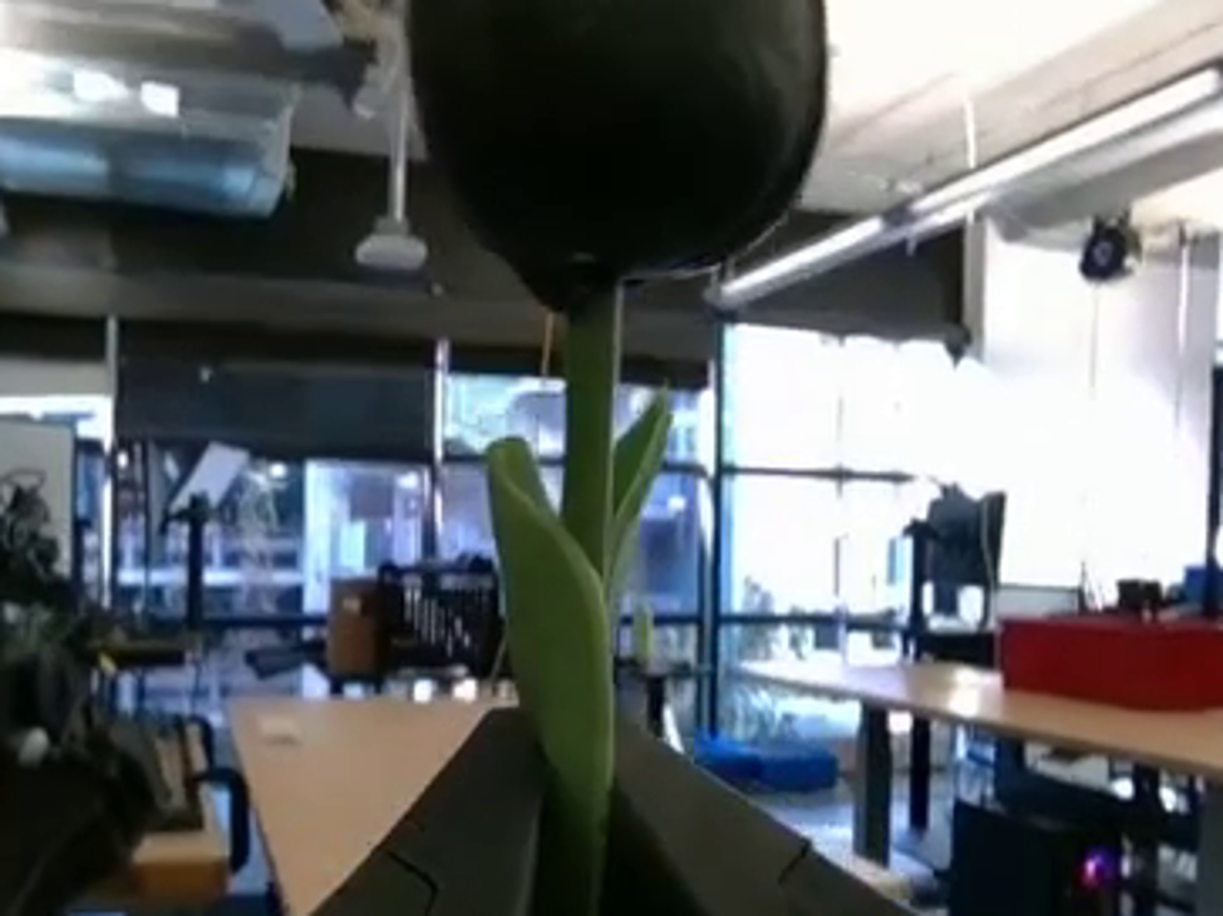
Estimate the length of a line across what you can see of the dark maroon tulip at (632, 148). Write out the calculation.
True span ≈ 3.3 cm
Edges: (429, 148), (813, 148)
Span in pixels = 813 − 429 = 384 px
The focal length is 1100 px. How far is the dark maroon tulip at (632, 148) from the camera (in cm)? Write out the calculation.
Depth = focal length × true span ÷ span in pixels = 1100 × 3.3 ÷ 384 = 9.5 cm
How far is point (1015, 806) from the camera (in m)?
3.142
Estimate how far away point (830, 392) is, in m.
4.841
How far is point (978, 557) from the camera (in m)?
3.656
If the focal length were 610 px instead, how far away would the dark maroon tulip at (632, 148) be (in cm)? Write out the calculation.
Depth = focal length × true span ÷ span in pixels = 610 × 3.3 ÷ 384 = 5.2 cm
